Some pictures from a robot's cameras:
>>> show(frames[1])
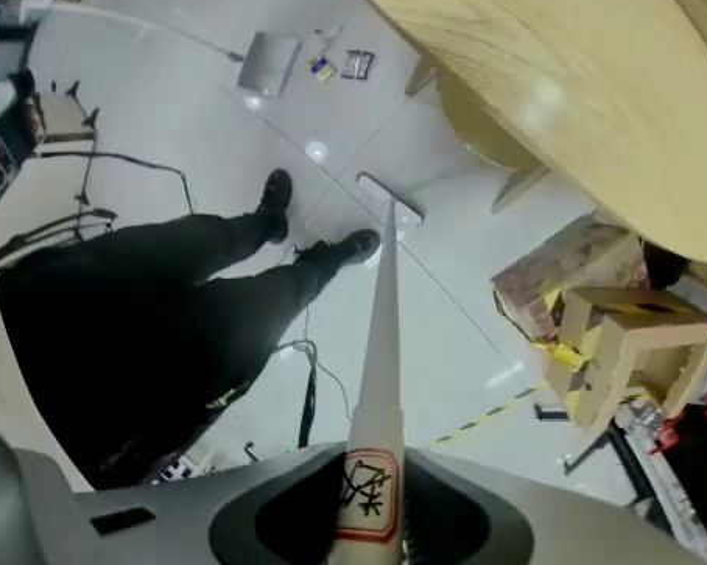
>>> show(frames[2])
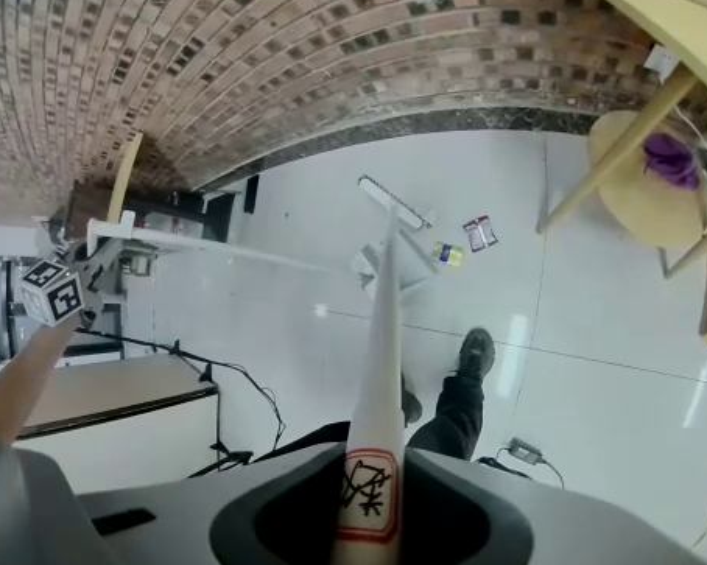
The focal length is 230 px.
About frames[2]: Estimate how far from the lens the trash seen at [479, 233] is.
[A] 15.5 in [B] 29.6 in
[B] 29.6 in
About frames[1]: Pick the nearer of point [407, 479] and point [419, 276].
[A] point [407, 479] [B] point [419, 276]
[A] point [407, 479]
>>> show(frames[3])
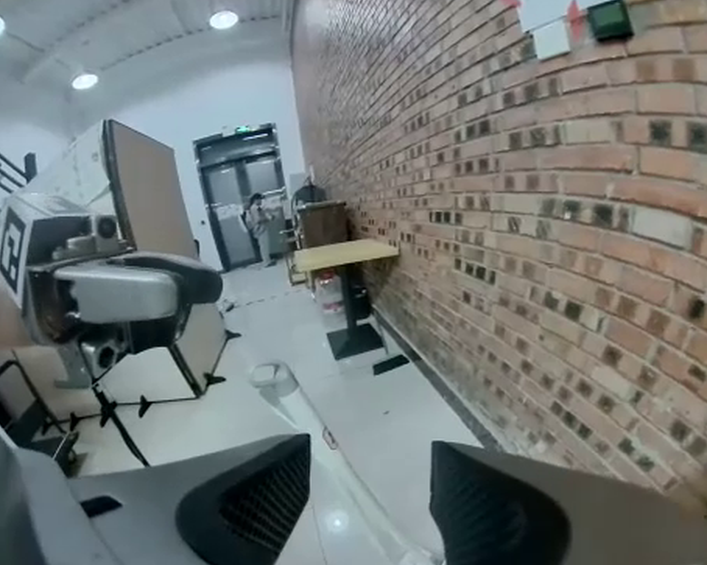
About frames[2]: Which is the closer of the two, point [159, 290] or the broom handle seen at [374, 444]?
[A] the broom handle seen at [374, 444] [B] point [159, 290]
[A] the broom handle seen at [374, 444]
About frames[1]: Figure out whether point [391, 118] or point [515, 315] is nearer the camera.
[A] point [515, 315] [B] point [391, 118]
[A] point [515, 315]
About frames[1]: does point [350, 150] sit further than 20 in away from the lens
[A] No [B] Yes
[B] Yes
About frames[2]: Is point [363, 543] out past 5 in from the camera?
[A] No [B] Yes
[A] No
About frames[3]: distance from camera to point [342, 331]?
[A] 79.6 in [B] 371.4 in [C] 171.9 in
[A] 79.6 in
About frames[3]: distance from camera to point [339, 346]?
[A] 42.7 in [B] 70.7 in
[B] 70.7 in
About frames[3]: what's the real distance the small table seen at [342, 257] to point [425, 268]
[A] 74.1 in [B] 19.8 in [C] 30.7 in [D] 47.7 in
[B] 19.8 in
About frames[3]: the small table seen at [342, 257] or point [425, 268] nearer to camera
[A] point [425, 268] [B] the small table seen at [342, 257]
[A] point [425, 268]
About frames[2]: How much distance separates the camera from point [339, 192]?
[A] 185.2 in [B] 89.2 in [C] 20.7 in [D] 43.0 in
[D] 43.0 in
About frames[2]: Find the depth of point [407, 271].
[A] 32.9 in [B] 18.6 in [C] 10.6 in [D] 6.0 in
[A] 32.9 in
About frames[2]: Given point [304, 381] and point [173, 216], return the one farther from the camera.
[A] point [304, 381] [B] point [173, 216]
[B] point [173, 216]
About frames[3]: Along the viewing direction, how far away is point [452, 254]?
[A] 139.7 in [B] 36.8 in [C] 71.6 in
[B] 36.8 in
